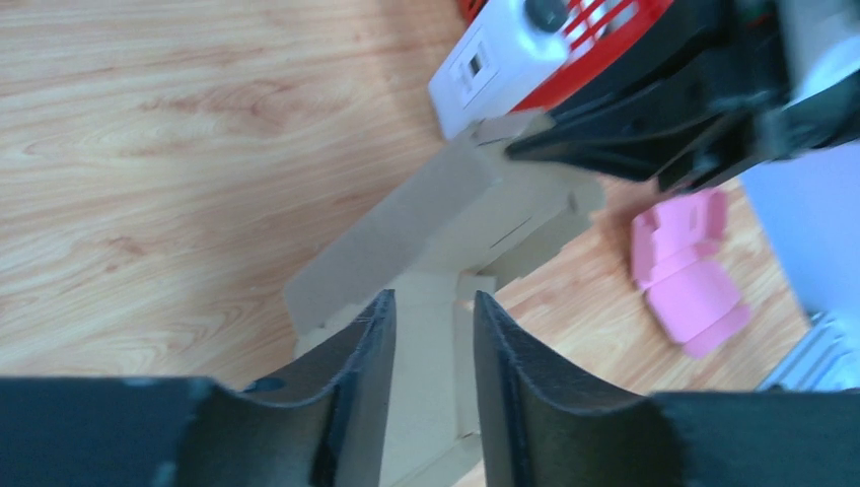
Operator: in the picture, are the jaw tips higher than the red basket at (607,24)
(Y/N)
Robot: N
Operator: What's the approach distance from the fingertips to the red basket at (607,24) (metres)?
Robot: 0.301 m
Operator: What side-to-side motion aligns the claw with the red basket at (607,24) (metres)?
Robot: 0.145 m right
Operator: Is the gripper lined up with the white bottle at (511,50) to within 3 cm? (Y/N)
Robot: N
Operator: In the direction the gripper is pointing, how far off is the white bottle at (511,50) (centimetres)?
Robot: 27.0 cm
